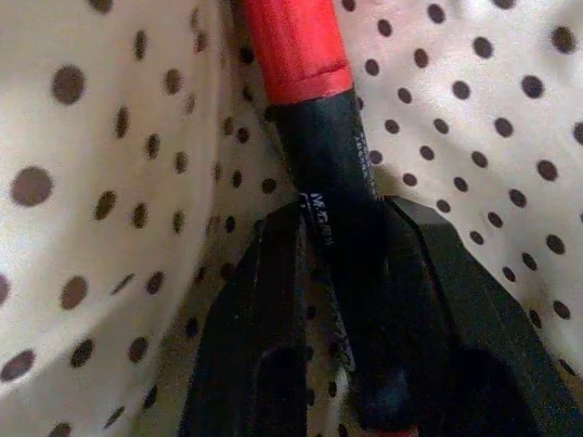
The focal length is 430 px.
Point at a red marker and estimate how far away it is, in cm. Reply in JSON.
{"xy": [286, 13], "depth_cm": 8.1}
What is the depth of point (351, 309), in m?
0.100
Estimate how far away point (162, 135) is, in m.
0.078
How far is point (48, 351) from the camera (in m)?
0.066
